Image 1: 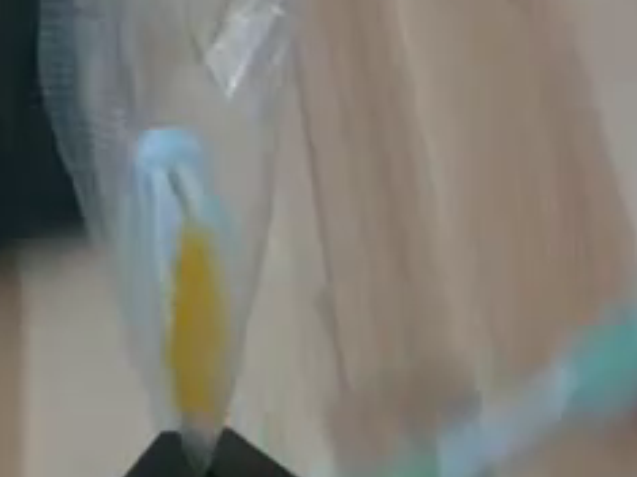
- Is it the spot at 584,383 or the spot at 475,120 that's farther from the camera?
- The spot at 475,120
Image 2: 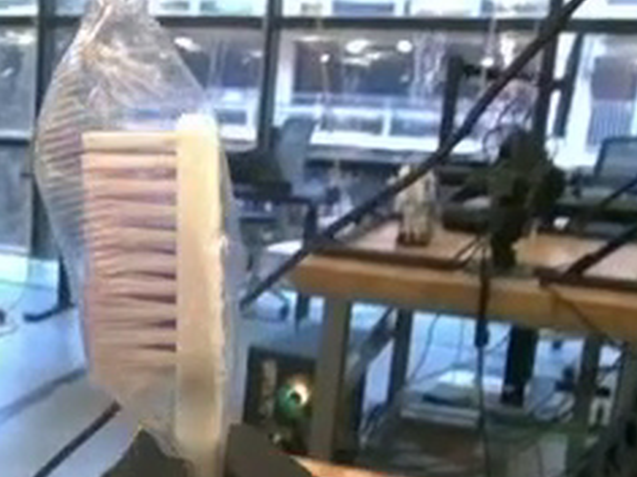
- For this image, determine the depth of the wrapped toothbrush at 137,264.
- About 4.0 inches
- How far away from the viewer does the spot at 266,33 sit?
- About 185.4 inches
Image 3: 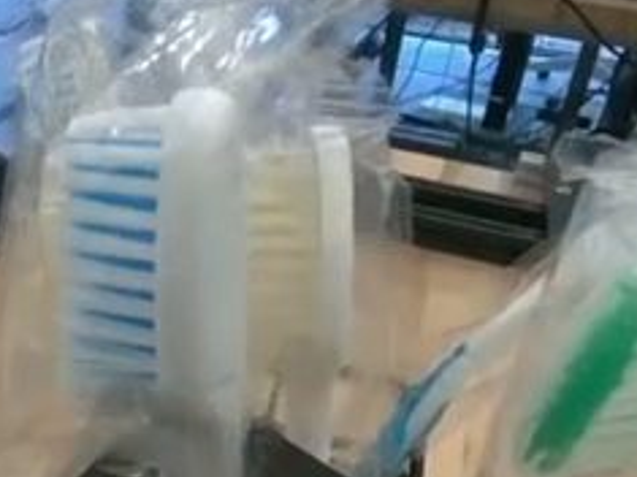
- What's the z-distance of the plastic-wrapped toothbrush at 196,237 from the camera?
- About 3.6 inches
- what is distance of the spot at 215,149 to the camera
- About 3.6 inches
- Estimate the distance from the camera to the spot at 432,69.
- About 134.1 inches
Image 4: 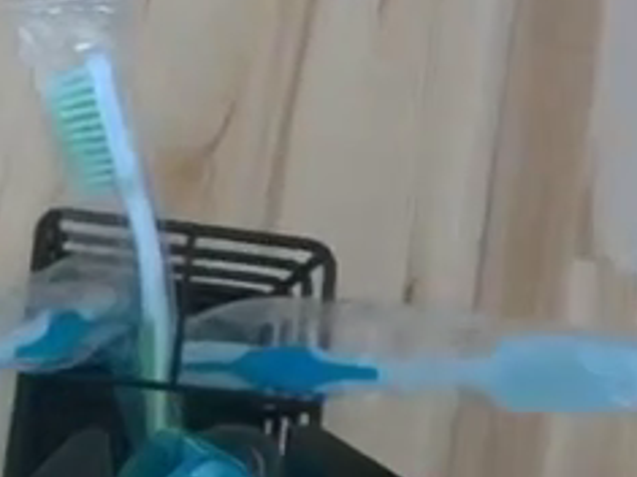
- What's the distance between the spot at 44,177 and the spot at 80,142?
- About 5.0 inches
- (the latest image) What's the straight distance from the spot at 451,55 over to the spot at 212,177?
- About 4.2 inches
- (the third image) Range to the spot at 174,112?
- About 3.6 inches
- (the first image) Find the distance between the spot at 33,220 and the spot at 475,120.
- About 5.4 inches
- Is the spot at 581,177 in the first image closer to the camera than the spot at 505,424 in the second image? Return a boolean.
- True
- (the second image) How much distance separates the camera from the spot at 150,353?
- About 4.0 inches
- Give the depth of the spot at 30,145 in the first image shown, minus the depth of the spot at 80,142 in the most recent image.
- 4.0 inches
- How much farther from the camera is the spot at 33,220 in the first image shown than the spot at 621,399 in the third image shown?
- 6.8 inches
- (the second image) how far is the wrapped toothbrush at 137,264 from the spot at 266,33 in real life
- About 186.5 inches
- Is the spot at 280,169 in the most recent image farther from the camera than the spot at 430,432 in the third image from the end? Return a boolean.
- False
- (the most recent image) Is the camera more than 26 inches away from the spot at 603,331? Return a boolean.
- False
